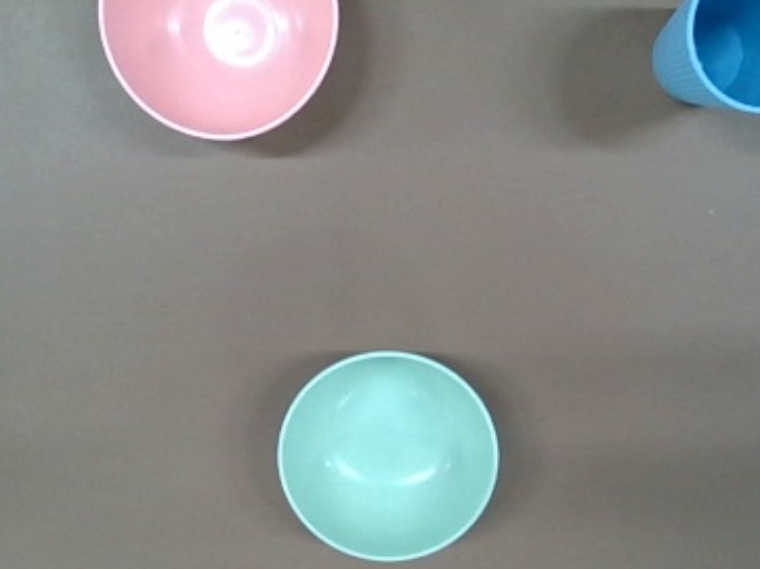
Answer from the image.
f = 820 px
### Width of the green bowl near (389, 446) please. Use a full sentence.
The width across the green bowl near (389, 446) works out to 0.139 meters.

